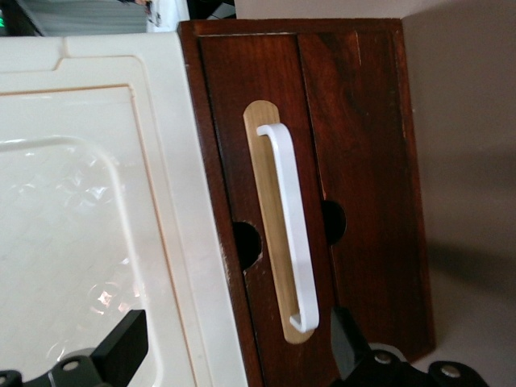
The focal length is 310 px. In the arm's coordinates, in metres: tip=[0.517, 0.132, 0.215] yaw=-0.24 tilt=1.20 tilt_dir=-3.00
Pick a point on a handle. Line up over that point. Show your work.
Handle: at (295, 235)
Spot straight below the gripper: (508, 208)
Offset right in the image ≈ -0.050 m
Offset up in the image ≈ -0.012 m
Image right, in the arm's axes = (cos(yaw), sin(yaw)) = (cos(-0.24), sin(-0.24)) = (0.971, -0.238)
Image up, in the arm's axes = (-sin(yaw), cos(yaw)) = (0.238, 0.971)
Move = offset right · image right + offset up · image up = -0.050 · (0.971, -0.238) + (-0.012) · (0.238, 0.971) = (-0.051, 0.000) m
Goal = tip + move = (0.517, 0.132) + (-0.051, 0.000) = (0.466, 0.132) m
Length of the move = √((-0.051)² + 0.000²) = 0.051 m
Lined up before moving (within 0.02 m)? 0.051 ≥ 0.02, so no
